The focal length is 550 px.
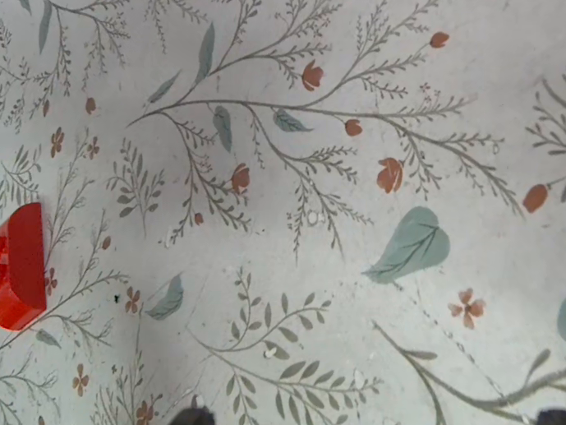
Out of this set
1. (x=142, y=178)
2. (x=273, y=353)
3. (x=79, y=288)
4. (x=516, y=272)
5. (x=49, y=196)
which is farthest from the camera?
(x=49, y=196)

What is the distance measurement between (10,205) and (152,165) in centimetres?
16.1

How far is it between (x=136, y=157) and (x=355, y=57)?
14.6cm

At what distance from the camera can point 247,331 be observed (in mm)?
235

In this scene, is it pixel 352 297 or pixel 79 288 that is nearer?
pixel 352 297

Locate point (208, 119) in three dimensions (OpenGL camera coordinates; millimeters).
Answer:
(-34, 42, -267)

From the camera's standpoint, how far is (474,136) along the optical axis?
0.557 feet

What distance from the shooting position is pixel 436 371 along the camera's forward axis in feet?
0.573

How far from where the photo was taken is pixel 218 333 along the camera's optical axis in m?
0.248

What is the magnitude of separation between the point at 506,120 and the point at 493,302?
0.170 ft

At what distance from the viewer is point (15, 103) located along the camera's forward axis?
426 mm

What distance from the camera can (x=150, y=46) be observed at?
310mm

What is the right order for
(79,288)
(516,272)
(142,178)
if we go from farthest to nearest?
(79,288), (142,178), (516,272)

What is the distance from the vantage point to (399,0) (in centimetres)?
19.4

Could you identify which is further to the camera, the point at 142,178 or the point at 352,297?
the point at 142,178

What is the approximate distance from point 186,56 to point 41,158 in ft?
0.488

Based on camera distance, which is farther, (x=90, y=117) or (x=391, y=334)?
(x=90, y=117)

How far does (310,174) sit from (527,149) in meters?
0.088

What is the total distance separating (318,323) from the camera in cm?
21.0

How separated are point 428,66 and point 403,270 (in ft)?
0.216

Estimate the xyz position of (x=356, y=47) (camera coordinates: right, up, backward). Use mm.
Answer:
(29, 60, -207)

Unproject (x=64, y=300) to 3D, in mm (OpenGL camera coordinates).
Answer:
(-118, -43, -342)

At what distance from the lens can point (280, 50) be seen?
237mm
